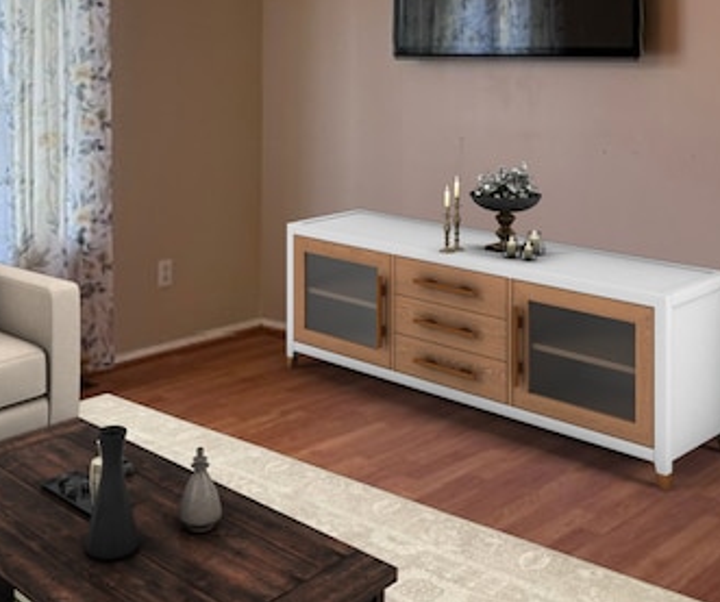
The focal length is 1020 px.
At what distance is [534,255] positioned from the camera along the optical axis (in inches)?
166

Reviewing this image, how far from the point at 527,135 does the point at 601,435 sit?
148 cm

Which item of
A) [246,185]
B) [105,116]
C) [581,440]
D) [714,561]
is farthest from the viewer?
[246,185]

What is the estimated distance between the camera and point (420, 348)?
14.5 feet

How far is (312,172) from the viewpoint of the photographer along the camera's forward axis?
5520 millimetres

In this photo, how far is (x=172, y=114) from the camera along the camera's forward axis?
522 centimetres

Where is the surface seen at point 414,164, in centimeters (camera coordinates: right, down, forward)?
(27, -68, 507)

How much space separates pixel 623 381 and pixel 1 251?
2.71 meters

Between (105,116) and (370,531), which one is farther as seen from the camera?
(105,116)

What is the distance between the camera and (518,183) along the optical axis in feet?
14.0

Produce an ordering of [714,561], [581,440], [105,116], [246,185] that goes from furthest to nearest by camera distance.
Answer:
[246,185] > [105,116] > [581,440] > [714,561]

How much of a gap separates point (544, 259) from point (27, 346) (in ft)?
6.76

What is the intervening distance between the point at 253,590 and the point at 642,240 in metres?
2.80

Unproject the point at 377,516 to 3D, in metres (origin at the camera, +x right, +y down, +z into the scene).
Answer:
(0.05, 0.71, 3.37)

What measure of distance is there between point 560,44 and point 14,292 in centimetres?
245

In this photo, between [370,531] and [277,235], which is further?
[277,235]

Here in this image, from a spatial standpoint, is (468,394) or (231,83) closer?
(468,394)

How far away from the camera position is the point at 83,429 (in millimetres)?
2941

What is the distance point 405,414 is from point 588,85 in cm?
160

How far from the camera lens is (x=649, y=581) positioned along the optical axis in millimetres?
3004

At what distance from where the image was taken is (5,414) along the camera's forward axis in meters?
3.45

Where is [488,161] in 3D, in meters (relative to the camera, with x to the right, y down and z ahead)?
(0.59, -0.65, 4.79)

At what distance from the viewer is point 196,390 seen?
4703mm
